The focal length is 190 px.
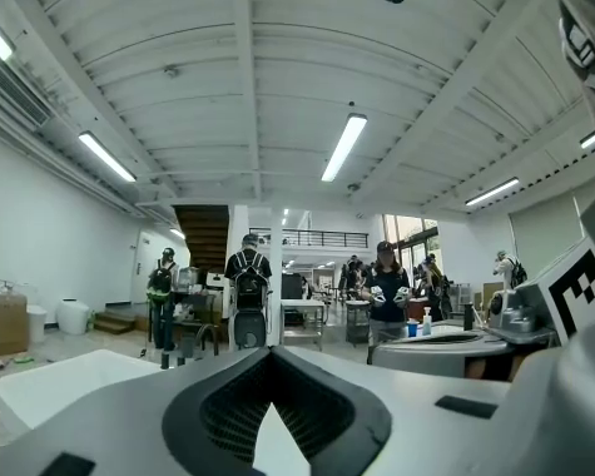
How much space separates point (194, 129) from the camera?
2.013 m

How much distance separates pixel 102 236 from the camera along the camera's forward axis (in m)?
2.705

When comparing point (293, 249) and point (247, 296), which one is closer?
point (247, 296)

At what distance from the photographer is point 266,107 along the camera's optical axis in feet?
6.028

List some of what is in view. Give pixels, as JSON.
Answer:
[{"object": "tub", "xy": [74, 380]}]

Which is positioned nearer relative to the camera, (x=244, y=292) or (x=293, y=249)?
(x=244, y=292)

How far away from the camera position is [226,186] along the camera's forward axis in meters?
3.433

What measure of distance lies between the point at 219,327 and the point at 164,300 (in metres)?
1.151

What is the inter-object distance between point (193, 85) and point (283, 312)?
129.28 inches

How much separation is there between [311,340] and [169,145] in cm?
403.3

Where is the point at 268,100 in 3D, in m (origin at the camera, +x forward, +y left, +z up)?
(1.754, 0.269, 1.454)

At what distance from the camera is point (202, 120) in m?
1.898

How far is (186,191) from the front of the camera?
11.145 ft

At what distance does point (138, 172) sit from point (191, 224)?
179.5 cm

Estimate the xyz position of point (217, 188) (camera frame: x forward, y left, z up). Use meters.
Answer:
(3.456, 1.551, 0.992)

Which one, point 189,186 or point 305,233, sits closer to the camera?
point 189,186

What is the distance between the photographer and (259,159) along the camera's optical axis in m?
2.750

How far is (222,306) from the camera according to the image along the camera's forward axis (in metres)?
3.265
